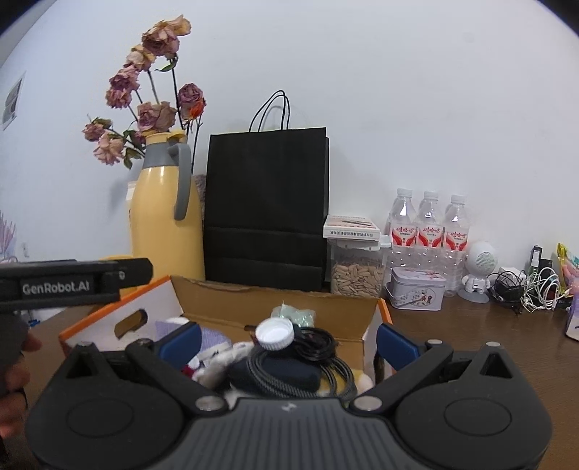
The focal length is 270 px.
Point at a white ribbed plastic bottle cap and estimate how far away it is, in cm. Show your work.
Location: (274, 333)
Edge pixels: (256, 336), (294, 331)
Size in the image = sqrt((294 - 256)**2 + (336 - 331)**2) = 38 px
Real size ~ 3.1 cm
Distance = focal length * real size / size in the image = 270 * 3.1 / 38 = 22.0 cm
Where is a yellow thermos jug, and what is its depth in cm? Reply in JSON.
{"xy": [165, 206], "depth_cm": 40.9}
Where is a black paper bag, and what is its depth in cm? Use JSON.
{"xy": [268, 182], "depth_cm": 50.8}
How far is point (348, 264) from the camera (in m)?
0.494
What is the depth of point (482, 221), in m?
0.524
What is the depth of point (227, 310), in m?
0.401
